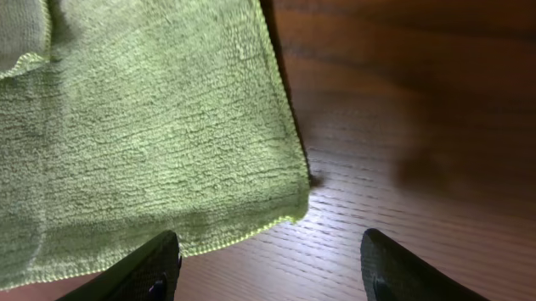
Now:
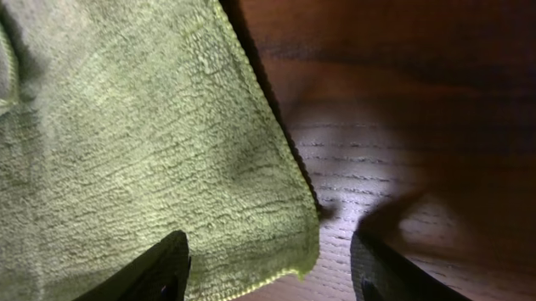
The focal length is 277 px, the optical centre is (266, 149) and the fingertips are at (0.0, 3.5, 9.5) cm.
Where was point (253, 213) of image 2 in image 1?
[256, 177]
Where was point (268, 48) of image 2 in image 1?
[291, 48]
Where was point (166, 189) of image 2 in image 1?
[184, 151]
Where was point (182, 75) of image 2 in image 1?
[220, 57]
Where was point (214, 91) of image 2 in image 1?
[244, 73]
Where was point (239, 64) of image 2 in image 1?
[266, 56]
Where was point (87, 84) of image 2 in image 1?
[120, 54]
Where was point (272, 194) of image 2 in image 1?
[274, 162]
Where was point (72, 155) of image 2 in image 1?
[92, 115]
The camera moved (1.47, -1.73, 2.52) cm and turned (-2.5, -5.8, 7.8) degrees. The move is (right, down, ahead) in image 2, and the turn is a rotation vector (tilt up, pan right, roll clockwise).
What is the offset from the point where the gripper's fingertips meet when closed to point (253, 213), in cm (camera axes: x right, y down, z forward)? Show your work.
Same point in image 1: (256, 177)
Lens distortion: small
With the camera's turn undone = (256, 177) rotated by (2.5, 5.8, -7.8) degrees = (287, 164)
Shift in y = 164 - 213 = -49 px
Pixels from centre = 164 - 149 = 15 px
Depth = (focal length × move down - pixels from centre × move ahead) / shift = (277 × (-1.73) - 15 × 2.52) / (-49) = (-479.21 - 37.8) / (-49) = -517.01 / (-49) = 10.6 cm
Right of the camera = (x - centre x) × depth / focal length = (253 - 266) × 10.6 / 277 = -0.5 cm
Down from the camera = (y - centre y) × depth / focal length = (213 - 149) × 10.6 / 277 = 2.4 cm
Offset = (right, down, depth) - fingertips = (-0.5, 2.4, 10.6) - (0.0, 3.5, 9.5) = (-0.5, -1.1, 1.1) cm
Between the fingers? maybe
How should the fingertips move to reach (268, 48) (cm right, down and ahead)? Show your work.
Same point in image 1: (291, 48)
Lens distortion: small
With the camera's turn undone = (291, 48) rotated by (2.5, 5.8, -7.8) degrees = (305, 28)
Shift in x = 305 - 268 = 37 px
Pixels from centre = 305 - 266 = 39 px
Depth = (focal length × move right - pixels from centre × move ahead) / shift = (277 × 1.47 - 39 × 2.52) / 37 = (407.19 - 98.28) / 37 = 308.91 / 37 = 8.3 cm
Right of the camera = (x - centre x) × depth / focal length = (268 - 266) × 8.3 / 277 = 0.1 cm
Down from the camera = (y - centre y) × depth / focal length = (48 - 149) × 8.3 / 277 = -3.0 cm
Offset = (right, down, depth) - fingertips = (0.1, -3.0, 8.3) - (0.0, 3.5, 9.5) = (0.1, -6.5, -1.2) cm
Between the fingers? no
